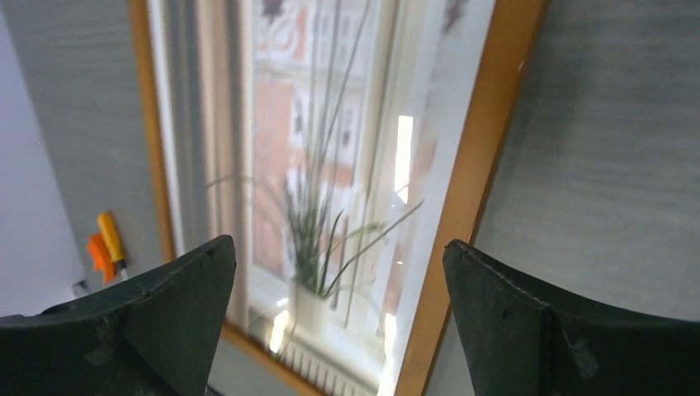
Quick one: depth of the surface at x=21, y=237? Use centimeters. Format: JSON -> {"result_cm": 66}
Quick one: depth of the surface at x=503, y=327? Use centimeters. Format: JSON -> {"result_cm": 9}
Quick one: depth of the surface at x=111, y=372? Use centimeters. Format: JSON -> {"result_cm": 7}
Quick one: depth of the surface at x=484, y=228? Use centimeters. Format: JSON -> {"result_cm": 22}
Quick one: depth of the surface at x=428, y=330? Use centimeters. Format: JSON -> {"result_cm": 25}
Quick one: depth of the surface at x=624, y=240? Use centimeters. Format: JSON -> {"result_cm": 18}
